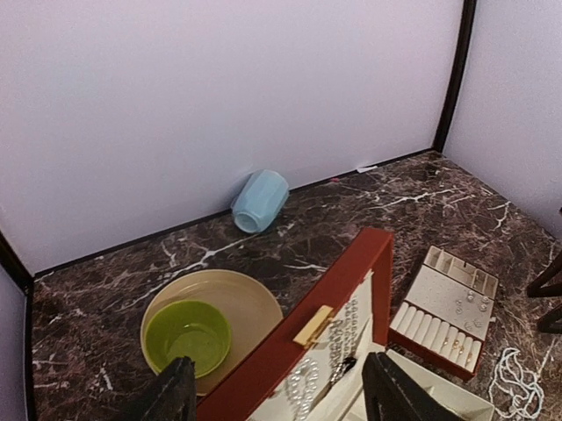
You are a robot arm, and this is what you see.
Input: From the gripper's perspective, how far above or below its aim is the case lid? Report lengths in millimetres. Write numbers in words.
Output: down by sixty-nine millimetres
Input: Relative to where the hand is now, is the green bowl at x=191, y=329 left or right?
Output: left
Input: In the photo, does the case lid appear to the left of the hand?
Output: yep
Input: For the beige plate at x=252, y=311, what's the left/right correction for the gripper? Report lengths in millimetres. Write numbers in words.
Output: left by thirty-four millimetres
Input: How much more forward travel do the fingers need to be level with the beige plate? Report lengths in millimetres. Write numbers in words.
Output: two hundred sixty-one millimetres
